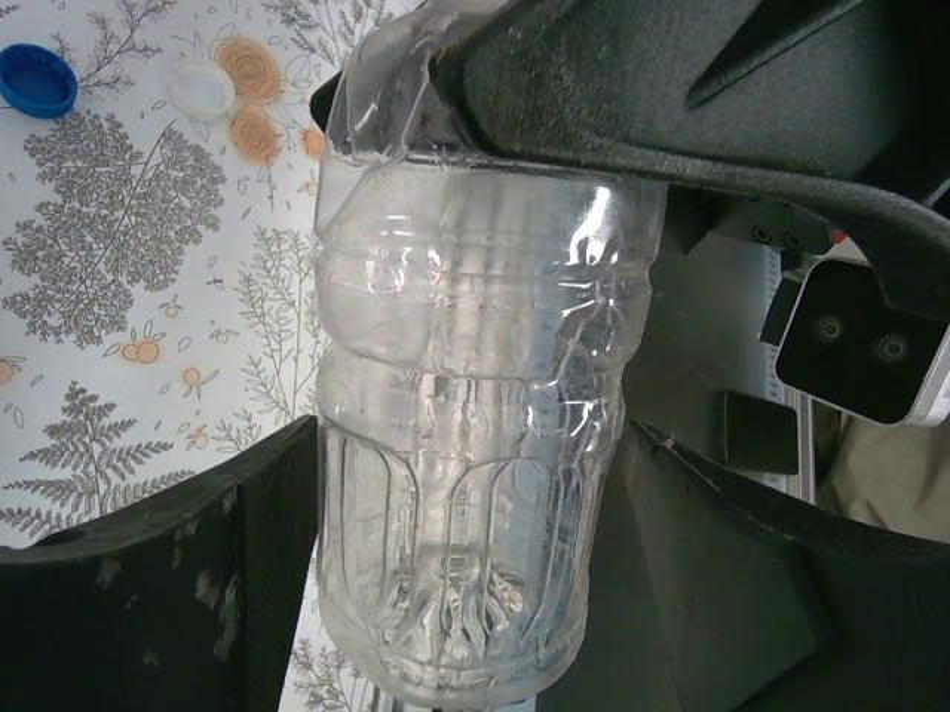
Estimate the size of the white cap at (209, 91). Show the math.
True span ≈ 3.4 cm
Endpoints: (169, 91), (233, 91)
Apparent span = 233 − 169 = 64 px
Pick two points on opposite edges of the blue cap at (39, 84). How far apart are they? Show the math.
True span ≈ 3.2 cm
Endpoints: (39, 46), (39, 117)
Apparent span = 117 − 46 = 71 px
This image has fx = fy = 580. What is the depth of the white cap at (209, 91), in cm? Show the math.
Depth = focal length × true span ÷ apparent span = 580 × 3.4 ÷ 64 = 30.8 cm
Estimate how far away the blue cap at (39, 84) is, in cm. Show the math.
Depth = focal length × true span ÷ apparent span = 580 × 3.2 ÷ 71 = 26.1 cm
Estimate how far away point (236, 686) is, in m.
0.095
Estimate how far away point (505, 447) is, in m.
0.105
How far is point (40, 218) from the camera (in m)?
0.274
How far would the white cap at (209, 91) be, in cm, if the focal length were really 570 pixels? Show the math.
Depth = focal length × true span ÷ apparent span = 570 × 3.4 ÷ 64 = 30.3 cm
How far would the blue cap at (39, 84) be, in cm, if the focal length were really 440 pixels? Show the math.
Depth = focal length × true span ÷ apparent span = 440 × 3.2 ÷ 71 = 19.8 cm
